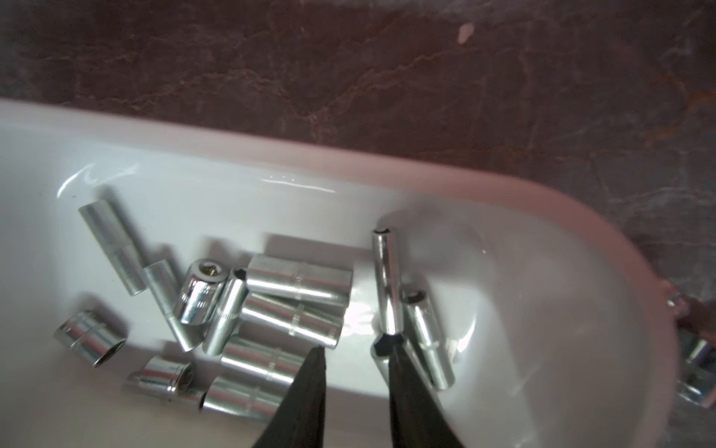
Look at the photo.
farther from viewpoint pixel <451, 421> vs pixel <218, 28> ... Pixel <451, 421>.
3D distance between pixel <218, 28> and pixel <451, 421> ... 21.7 cm.
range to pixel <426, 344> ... 12.3 cm.
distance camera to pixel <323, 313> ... 12.9 cm.
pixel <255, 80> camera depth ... 11.2 cm.
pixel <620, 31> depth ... 9.6 cm.
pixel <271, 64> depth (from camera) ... 11.0 cm.
